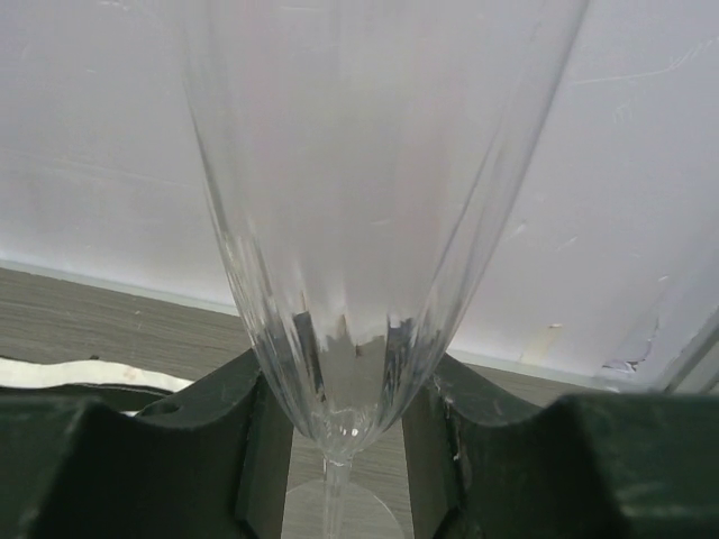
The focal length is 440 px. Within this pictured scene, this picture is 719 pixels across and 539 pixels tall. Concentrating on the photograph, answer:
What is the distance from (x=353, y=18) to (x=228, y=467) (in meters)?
0.234

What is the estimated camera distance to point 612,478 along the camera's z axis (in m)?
0.032

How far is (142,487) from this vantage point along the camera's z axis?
0.045 m

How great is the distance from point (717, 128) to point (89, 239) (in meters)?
0.483

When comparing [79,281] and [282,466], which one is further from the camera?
[79,281]

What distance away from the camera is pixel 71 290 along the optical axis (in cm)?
36.4

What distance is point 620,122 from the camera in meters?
0.290

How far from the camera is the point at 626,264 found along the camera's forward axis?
34.7 cm

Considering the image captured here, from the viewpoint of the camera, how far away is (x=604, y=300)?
366 millimetres

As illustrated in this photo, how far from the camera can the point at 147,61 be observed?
0.298 metres

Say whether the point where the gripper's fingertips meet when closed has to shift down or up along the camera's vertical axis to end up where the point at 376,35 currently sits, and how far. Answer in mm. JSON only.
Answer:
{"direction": "up", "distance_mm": 144}

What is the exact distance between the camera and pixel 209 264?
1.258 ft

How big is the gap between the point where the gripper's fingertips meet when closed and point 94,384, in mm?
219

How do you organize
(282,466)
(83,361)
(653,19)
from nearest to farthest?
(282,466), (653,19), (83,361)

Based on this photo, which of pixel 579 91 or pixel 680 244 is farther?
pixel 680 244

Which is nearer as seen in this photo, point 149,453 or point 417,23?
point 149,453

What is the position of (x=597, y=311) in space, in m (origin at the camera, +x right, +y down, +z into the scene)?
(0.207, 0.031, 0.373)

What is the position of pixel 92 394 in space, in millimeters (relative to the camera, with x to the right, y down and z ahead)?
(-166, 76, 279)

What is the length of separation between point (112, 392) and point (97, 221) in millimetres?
164

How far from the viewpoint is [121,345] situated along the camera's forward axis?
1.075 feet

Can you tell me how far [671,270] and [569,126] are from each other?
0.152 meters

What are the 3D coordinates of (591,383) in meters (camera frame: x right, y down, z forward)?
(0.211, 0.096, 0.388)

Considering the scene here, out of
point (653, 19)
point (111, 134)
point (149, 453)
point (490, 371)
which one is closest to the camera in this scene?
point (149, 453)

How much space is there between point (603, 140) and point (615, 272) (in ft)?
0.365

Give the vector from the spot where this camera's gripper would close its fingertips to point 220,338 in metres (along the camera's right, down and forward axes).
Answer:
(-0.104, 0.033, 0.203)

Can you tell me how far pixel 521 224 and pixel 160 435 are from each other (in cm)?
33.3

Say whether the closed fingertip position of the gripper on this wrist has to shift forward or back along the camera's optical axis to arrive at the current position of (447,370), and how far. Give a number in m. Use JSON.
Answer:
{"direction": "back", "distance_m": 0.054}
